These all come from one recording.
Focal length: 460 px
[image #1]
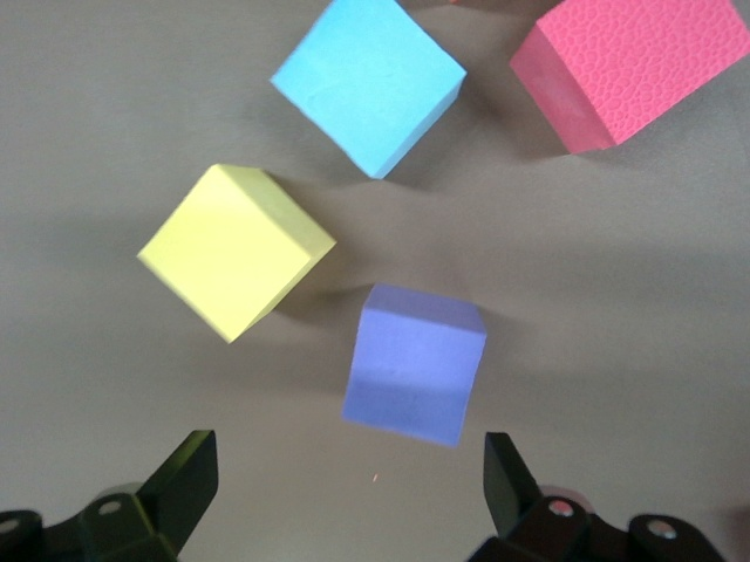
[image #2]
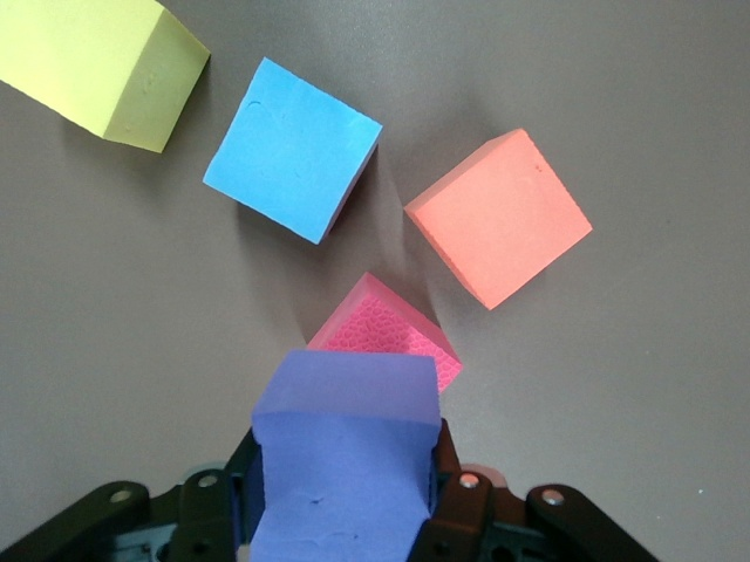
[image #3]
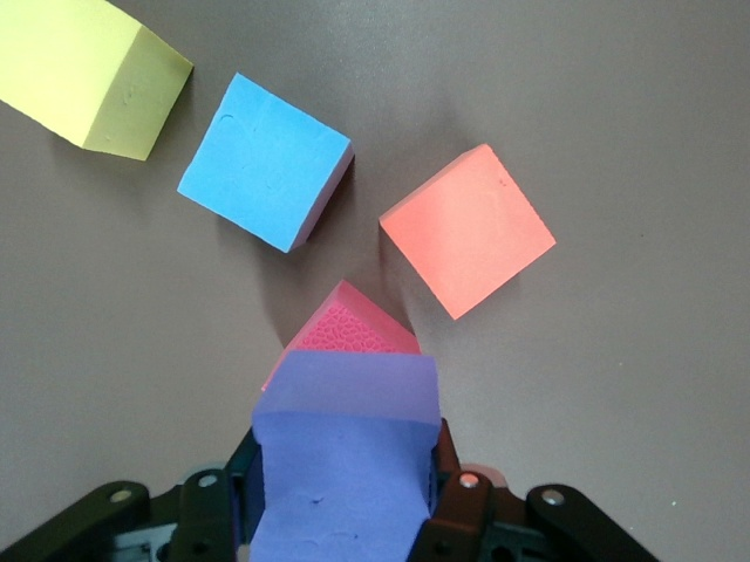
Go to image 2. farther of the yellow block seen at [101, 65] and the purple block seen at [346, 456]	the yellow block
